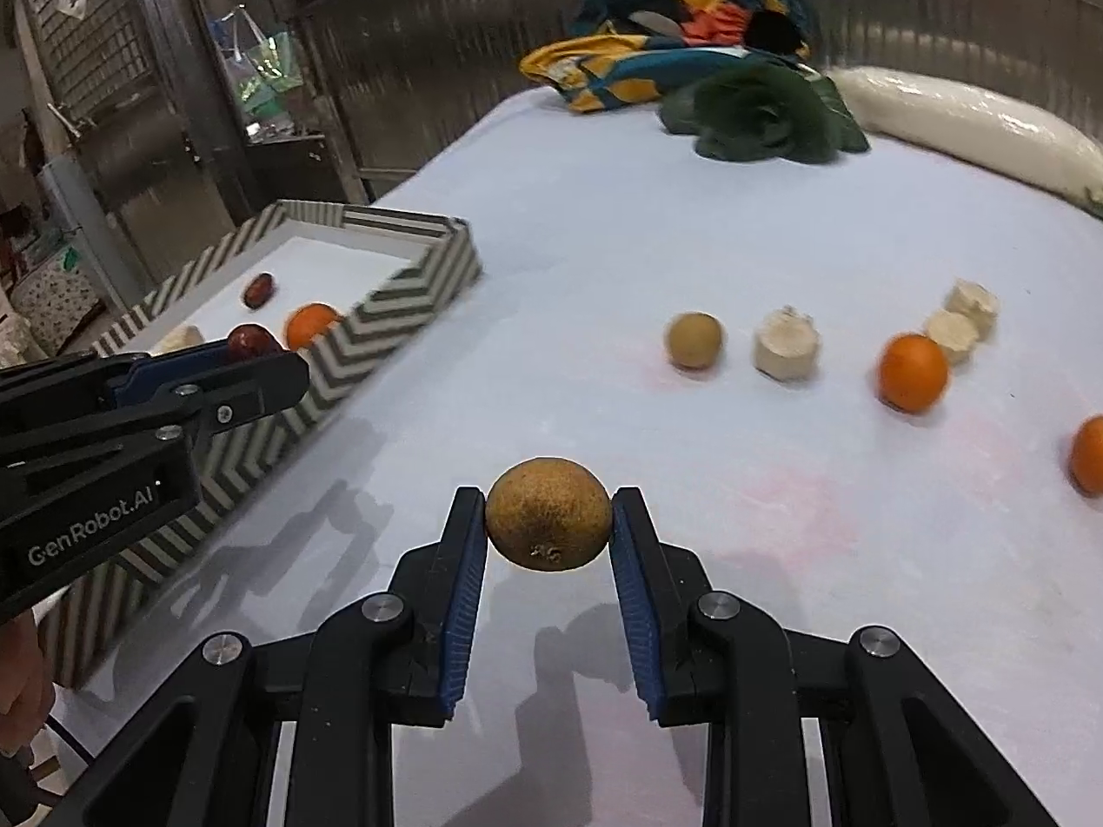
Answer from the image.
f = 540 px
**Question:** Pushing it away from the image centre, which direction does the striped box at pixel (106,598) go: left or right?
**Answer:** left

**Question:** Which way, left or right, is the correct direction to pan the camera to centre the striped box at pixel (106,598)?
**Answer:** left

